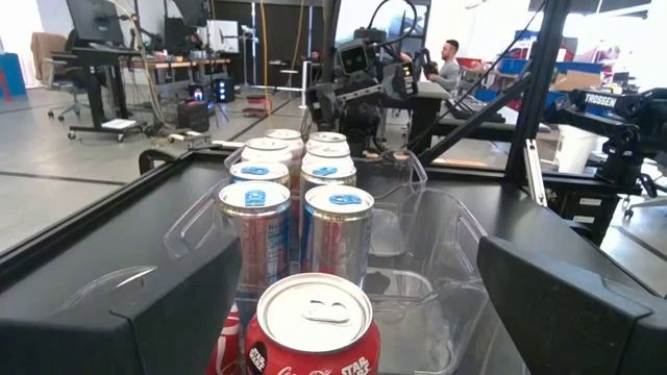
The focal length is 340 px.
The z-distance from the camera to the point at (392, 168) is 574 mm.
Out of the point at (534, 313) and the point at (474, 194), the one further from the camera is the point at (474, 194).
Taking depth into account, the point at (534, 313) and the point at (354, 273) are 173 mm apart.
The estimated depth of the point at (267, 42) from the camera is 4638 mm.
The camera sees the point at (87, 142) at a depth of 4006 mm.
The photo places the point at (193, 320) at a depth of 75 mm.
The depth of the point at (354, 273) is 250 mm.
